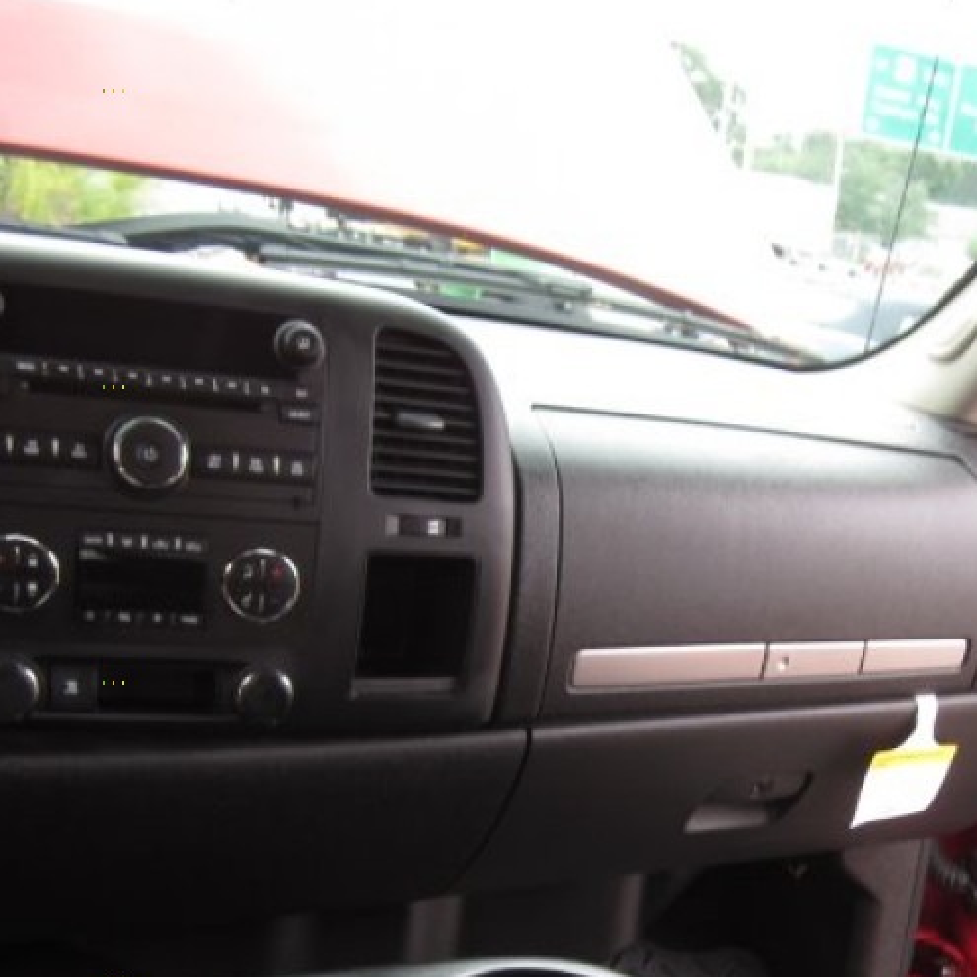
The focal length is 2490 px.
As far as I can tell, the radio display screen seen at (135, 332) is 1.4 m from the camera.
The segment joining the radio display screen seen at (135, 332) and the yellow tag seen at (906, 770) has a length of 0.7 m.
The estimated distance from the spot at (940, 938) to the spot at (899, 616) is 0.5 m.
The image puts the yellow tag seen at (906, 770) at a depth of 1.9 m.
Of the spot at (940, 938) and the spot at (899, 616), the one farther from the camera is the spot at (940, 938).
Measured point to point, the spot at (401, 222) and the spot at (676, 585) are 0.3 m apart.
As far as I can tell, the spot at (401, 222) is 1.7 m from the camera.
In camera coordinates, the spot at (676, 585) has a depth of 1.6 m.
